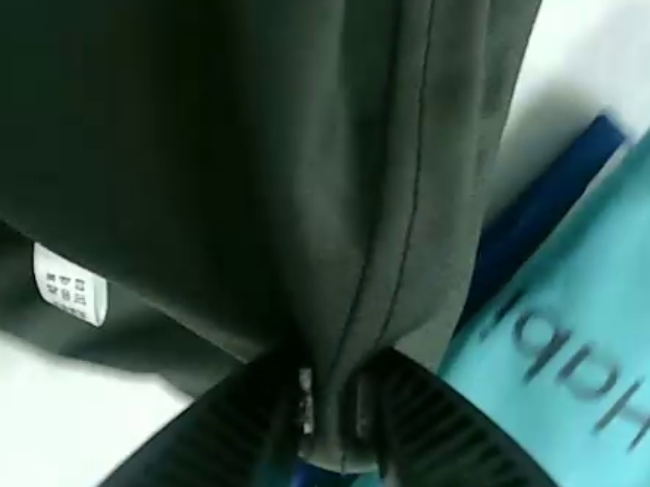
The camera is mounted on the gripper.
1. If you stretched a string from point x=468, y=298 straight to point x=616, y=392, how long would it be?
roughly 4.7 cm
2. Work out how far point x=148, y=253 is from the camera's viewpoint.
roughly 16.6 cm
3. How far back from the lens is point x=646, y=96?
roughly 18.6 cm
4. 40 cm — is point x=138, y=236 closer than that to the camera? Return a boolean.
true
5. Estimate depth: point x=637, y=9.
roughly 17.8 cm
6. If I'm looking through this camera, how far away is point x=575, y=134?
roughly 19.0 cm
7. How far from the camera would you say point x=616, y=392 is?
roughly 16.2 cm
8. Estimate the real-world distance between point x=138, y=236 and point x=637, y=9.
roughly 14.5 cm
